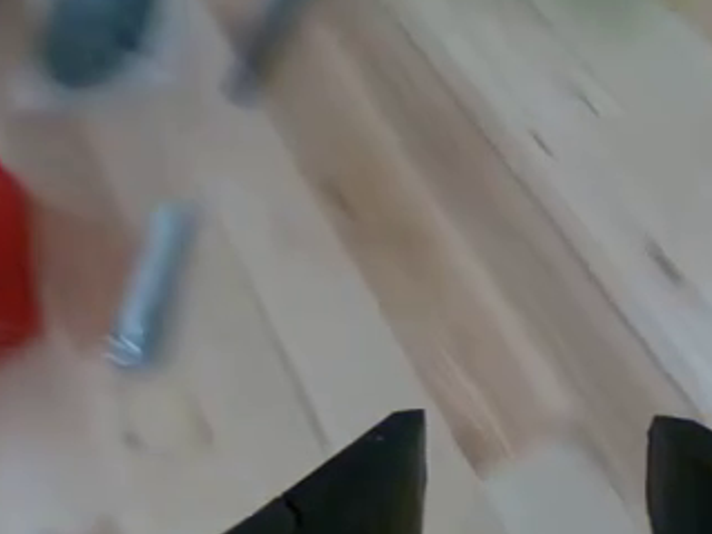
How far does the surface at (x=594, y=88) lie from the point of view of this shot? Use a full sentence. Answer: The surface at (x=594, y=88) is at a depth of 30.2 centimetres.
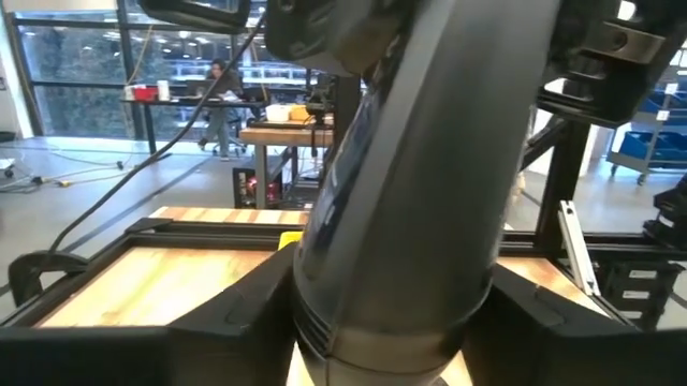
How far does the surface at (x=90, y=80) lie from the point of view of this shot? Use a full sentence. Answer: The surface at (x=90, y=80) is at a depth of 415.2 centimetres.
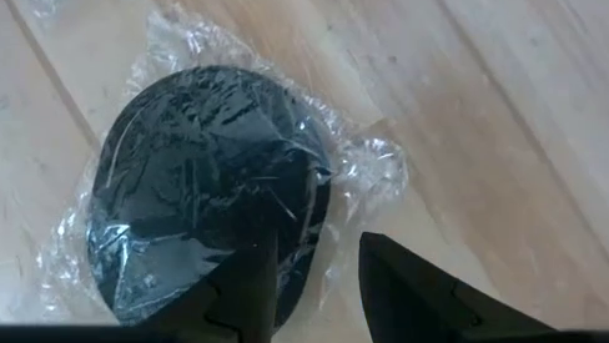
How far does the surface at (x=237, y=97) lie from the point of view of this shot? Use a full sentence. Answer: The surface at (x=237, y=97) is at a depth of 12.8 centimetres.
